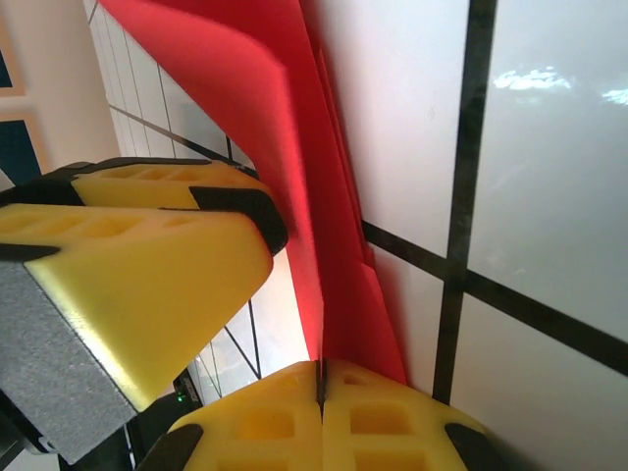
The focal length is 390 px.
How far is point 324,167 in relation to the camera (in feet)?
0.239

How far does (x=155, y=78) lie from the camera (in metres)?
0.218

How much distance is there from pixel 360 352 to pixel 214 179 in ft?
0.195

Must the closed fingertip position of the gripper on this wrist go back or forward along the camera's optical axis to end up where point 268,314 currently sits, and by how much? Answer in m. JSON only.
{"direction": "forward", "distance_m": 0.051}

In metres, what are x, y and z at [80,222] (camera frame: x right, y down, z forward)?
(-0.051, -0.004, 0.084)

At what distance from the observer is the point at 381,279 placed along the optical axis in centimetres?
7.6

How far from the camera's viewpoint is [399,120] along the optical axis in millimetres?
61

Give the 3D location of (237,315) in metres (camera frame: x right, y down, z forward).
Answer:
(-0.036, 0.036, 0.185)

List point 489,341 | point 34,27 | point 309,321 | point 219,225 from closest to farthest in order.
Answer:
point 489,341 → point 219,225 → point 309,321 → point 34,27

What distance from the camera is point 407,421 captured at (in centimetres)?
6.6

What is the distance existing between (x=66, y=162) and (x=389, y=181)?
637 mm

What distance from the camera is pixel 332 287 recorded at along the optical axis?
0.271ft

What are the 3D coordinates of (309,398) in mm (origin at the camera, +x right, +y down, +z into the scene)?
(-1, 29, 71)

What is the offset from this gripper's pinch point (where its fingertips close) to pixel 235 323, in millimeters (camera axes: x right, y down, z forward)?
(-41, 7, 100)

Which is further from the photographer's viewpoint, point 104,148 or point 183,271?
point 104,148

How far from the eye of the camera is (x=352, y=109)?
0.232 ft

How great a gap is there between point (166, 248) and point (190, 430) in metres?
0.032

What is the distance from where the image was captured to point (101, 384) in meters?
0.075

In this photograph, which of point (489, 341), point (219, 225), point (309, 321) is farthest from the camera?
point (309, 321)

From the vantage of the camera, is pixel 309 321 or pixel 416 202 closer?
pixel 416 202

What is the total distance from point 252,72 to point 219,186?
33 mm

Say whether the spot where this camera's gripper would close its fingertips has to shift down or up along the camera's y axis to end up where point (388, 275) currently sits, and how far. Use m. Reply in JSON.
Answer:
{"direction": "up", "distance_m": 0.028}

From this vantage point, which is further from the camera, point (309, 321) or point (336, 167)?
point (309, 321)

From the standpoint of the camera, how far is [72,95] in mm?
544

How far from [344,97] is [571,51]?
0.040 m

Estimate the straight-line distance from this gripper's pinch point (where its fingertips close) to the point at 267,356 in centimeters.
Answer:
7.1

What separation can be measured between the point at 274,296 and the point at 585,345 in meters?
0.100
